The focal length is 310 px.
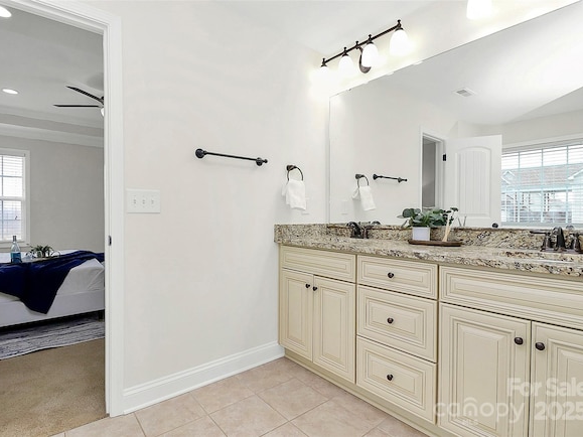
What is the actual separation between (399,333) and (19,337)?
310 centimetres

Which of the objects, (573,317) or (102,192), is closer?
(573,317)

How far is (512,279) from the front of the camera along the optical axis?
1.18 m

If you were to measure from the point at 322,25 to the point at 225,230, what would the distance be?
1562 millimetres

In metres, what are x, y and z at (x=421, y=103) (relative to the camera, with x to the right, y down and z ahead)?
(0.85, -0.76, 2.08)

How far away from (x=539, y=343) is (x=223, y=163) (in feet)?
5.81

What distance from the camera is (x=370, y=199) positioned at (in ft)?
7.85

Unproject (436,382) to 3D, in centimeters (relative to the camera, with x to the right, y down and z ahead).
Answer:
(64, 73, 140)

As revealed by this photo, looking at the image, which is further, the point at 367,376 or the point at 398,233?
the point at 398,233

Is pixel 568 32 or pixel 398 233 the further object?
pixel 398 233

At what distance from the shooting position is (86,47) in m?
2.61

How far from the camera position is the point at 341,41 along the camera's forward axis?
7.80ft

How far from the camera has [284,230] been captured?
2.26 m

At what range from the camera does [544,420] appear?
112cm

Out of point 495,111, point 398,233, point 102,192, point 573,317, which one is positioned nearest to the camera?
point 573,317

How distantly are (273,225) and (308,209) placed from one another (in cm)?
36

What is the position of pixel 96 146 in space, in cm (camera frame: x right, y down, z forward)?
(-325, -120, 520)

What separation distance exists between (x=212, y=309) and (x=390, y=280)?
1.10 metres

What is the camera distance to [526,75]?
164 centimetres

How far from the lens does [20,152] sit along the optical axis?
15.2 ft

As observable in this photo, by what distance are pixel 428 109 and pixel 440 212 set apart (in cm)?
69

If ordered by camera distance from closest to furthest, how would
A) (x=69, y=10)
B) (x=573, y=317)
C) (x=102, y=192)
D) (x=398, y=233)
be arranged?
(x=573, y=317) → (x=69, y=10) → (x=398, y=233) → (x=102, y=192)

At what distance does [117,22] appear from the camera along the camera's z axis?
5.24ft
